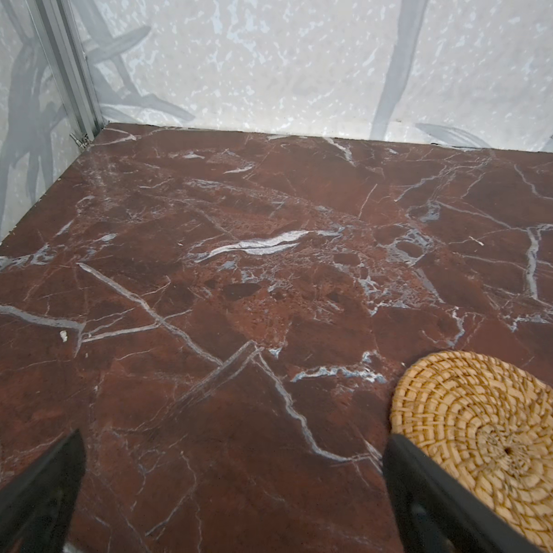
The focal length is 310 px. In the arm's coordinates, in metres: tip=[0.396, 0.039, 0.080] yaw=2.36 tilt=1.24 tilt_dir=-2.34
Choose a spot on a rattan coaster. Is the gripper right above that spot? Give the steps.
Rattan coaster: at (509, 446)
Where the gripper would land: (233, 505)
Error right in the picture: about 0.139 m
Error up in the picture: about 0.020 m
Picture right, in the arm's axes = (cos(yaw), sin(yaw)) = (cos(2.36), sin(2.36)) = (-0.710, 0.704)
Picture up, in the arm's axes = (-sin(yaw), cos(yaw)) = (-0.704, -0.710)
Move = error right * picture right + error up * picture up = 0.139 * (-0.710, 0.704) + 0.020 * (-0.704, -0.710) = (-0.113, 0.084) m
Target = tip + move = (0.396, 0.039) + (-0.113, 0.084) = (0.283, 0.123) m
Distance to move = sqrt((-0.113)^2 + 0.084^2) = 0.141 m
Lined up (within 0.02 m)? 0.141 >= 0.02, so no
